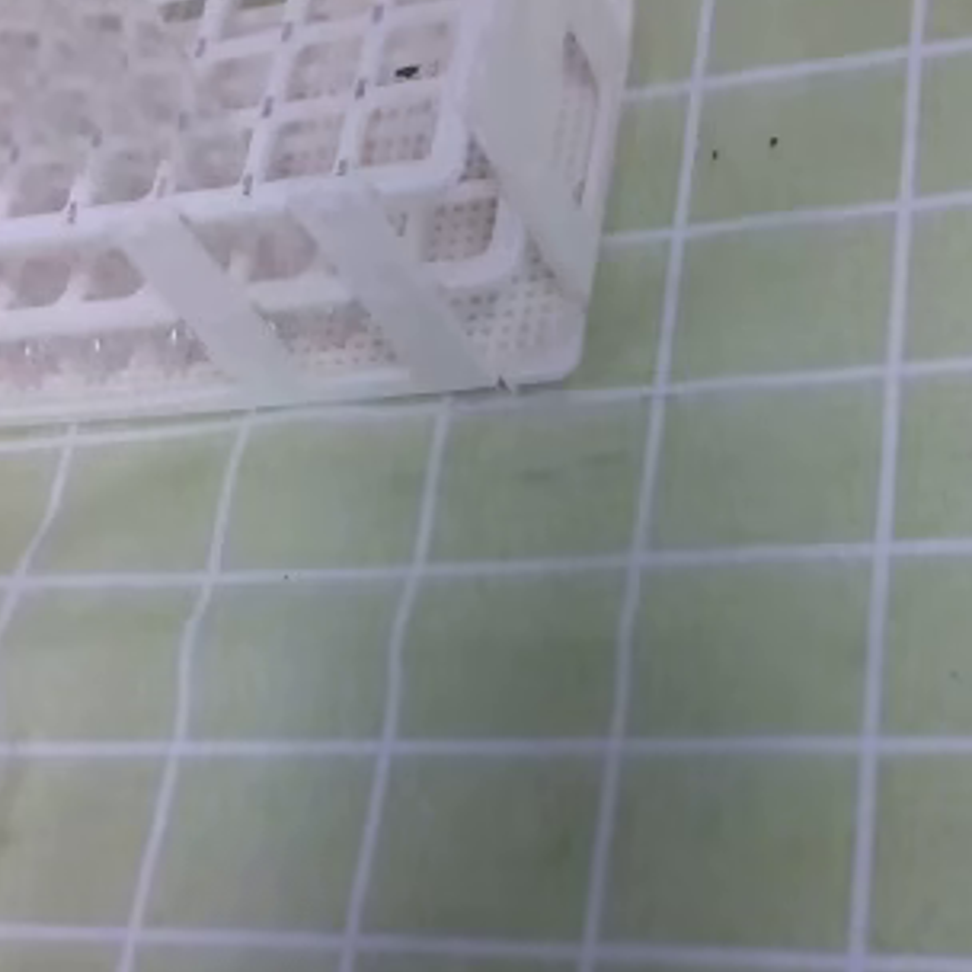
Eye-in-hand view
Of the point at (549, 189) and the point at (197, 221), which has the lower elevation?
The point at (549, 189) is lower.
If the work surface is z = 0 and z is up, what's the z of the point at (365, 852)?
Its height is 0.0 cm.
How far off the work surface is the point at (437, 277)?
It's 3.9 cm up.
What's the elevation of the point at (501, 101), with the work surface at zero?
It's 5.5 cm up.
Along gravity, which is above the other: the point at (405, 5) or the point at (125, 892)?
The point at (405, 5) is higher.
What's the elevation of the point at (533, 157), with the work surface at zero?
It's 3.8 cm up.
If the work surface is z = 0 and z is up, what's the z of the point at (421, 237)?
It's 4.6 cm up.
